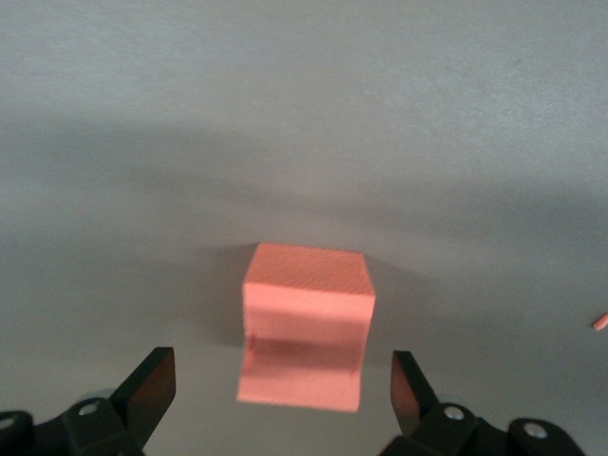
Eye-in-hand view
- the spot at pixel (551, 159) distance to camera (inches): 7.6
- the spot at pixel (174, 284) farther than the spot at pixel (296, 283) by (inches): 2.2
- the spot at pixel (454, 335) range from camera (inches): 8.8
